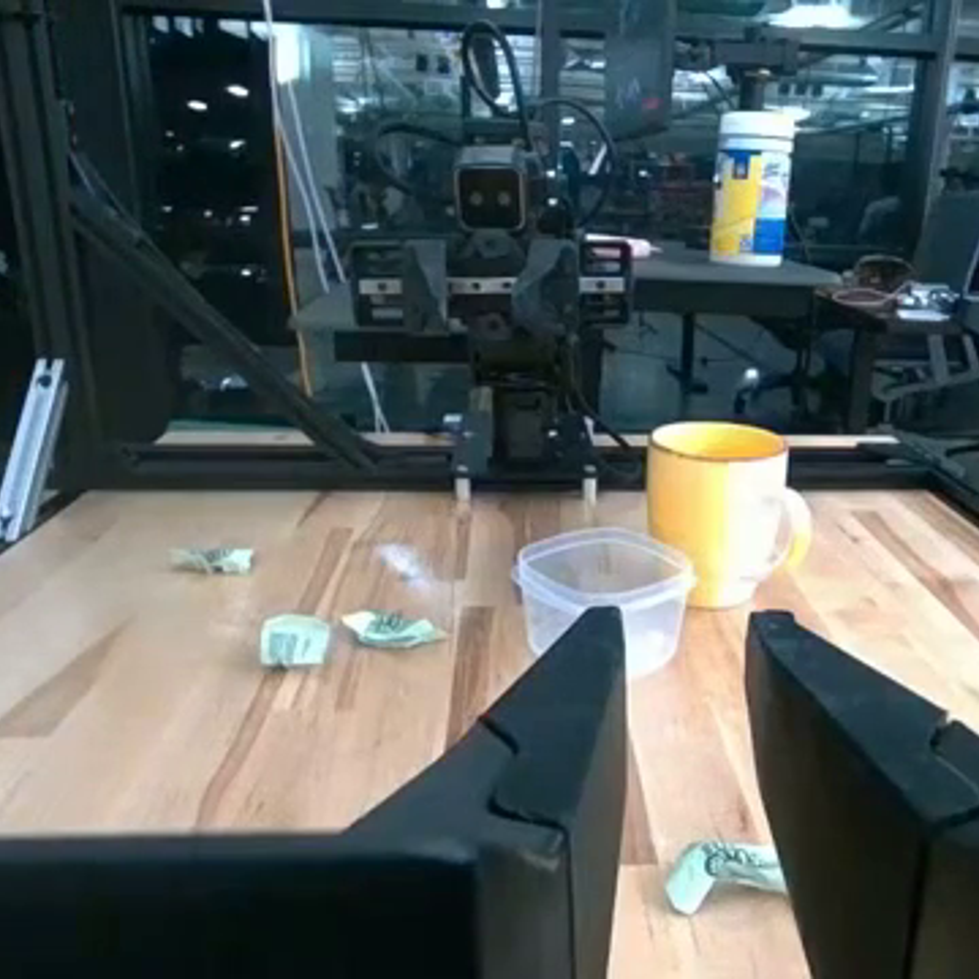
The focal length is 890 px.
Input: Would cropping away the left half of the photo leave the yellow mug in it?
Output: yes
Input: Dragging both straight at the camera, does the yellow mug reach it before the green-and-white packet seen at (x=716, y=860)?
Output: no
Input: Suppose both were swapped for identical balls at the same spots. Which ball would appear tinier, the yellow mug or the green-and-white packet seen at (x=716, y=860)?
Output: the yellow mug
